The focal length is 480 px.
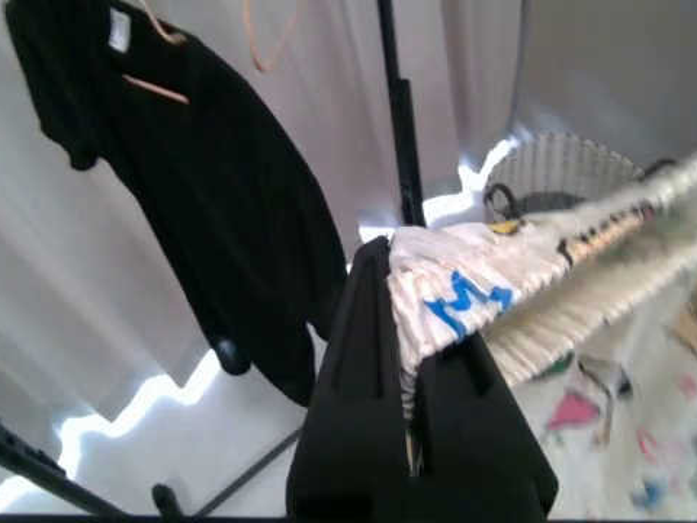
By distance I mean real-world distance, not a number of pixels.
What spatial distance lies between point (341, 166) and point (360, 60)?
0.28 metres

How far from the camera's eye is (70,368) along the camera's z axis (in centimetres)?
106.4

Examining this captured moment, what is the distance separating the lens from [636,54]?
1.32 meters

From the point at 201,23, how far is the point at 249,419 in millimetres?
859

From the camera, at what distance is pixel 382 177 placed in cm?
143.1

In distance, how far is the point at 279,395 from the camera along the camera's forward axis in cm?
115.0

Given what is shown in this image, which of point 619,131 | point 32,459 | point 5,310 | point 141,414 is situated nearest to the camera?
point 32,459

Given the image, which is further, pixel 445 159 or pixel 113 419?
pixel 445 159

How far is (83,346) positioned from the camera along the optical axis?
105.4 centimetres

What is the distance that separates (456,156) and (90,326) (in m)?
1.17

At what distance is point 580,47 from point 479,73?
317 mm

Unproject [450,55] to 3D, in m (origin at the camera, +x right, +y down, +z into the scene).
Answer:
(0.289, -0.578, 1.320)

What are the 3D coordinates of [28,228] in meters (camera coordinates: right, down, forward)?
(-0.593, -0.060, 0.866)

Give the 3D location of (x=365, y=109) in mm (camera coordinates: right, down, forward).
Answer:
(45, -401, 1249)

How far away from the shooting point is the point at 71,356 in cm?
105.0

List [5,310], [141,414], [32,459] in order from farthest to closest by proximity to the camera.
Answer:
[141,414] → [5,310] → [32,459]

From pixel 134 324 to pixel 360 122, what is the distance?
0.76 meters

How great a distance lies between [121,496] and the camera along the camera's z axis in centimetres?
104.0

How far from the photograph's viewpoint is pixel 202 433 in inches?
43.72

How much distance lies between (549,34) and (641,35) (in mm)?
263

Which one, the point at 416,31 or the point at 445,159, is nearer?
the point at 416,31

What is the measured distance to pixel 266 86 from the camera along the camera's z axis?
1.02m

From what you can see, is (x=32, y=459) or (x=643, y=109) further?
(x=643, y=109)
